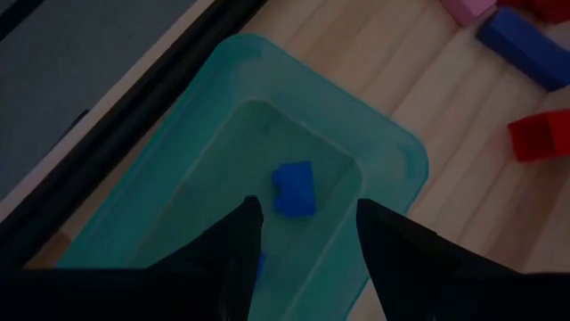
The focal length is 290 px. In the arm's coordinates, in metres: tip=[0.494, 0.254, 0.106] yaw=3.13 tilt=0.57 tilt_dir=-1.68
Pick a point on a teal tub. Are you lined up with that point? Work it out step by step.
Teal tub: at (260, 116)
Spot straight below the gripper: (297, 218)
Offset right in the picture ≈ -0.025 m
Offset up in the picture ≈ 0.072 m
Picture right, in the arm's axes = (cos(yaw), sin(yaw)) = (cos(3.13), sin(3.13)) = (-1.000, 0.012)
Picture up, in the arm's axes = (-sin(yaw), cos(yaw)) = (-0.012, -1.000)
Move = offset right × picture right + offset up × picture up = -0.025 × (-1.000, 0.012) + 0.072 × (-0.012, -1.000) = (0.024, -0.072) m
Target = tip + move = (0.494, 0.254) + (0.024, -0.072) = (0.518, 0.182) m
Length of the move = √(0.024² + (-0.072)²) = 0.076 m
Lined up (within 0.02 m)? 0.076 ≥ 0.02, so no
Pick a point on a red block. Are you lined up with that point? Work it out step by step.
Red block: at (541, 130)
Spot straight below the gripper: (297, 218)
Offset right in the picture ≈ 0.172 m
Offset up in the picture ≈ 0.060 m
Picture right, in the arm's axes = (cos(yaw), sin(yaw)) = (cos(3.13), sin(3.13)) = (-1.000, 0.012)
Picture up, in the arm's axes = (-sin(yaw), cos(yaw)) = (-0.012, -1.000)
Move = offset right × picture right + offset up × picture up = 0.172 × (-1.000, 0.012) + 0.060 × (-0.012, -1.000) = (-0.173, -0.058) m
Target = tip + move = (0.494, 0.254) + (-0.173, -0.058) = (0.321, 0.196) m
Length of the move = √((-0.173)² + (-0.058)²) = 0.182 m
Lined up (within 0.02 m)? 0.182 ≥ 0.02, so no
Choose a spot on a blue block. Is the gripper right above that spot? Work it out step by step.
Blue block: at (508, 34)
Spot straight below the gripper: (297, 218)
Offset right in the picture ≈ 0.161 m
Offset up in the picture ≈ 0.137 m
Picture right, in the arm's axes = (cos(yaw), sin(yaw)) = (cos(3.13), sin(3.13)) = (-1.000, 0.012)
Picture up, in the arm's axes = (-sin(yaw), cos(yaw)) = (-0.012, -1.000)
Move = offset right × picture right + offset up × picture up = 0.161 × (-1.000, 0.012) + 0.137 × (-0.012, -1.000) = (-0.163, -0.135) m
Target = tip + move = (0.494, 0.254) + (-0.163, -0.135) = (0.331, 0.119) m
Length of the move = √((-0.163)² + (-0.135)²) = 0.212 m
Lined up (within 0.02 m)? 0.212 ≥ 0.02, so no
